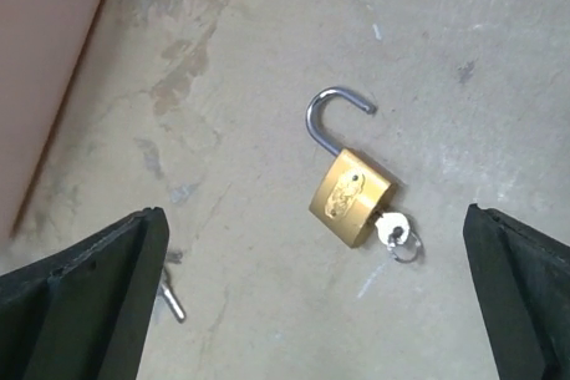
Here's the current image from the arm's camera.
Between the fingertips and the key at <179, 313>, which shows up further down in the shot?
the key at <179, 313>
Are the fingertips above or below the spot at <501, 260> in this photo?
above
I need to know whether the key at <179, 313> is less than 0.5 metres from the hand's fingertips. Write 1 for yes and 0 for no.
1
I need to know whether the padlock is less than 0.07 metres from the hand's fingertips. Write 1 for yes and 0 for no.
0
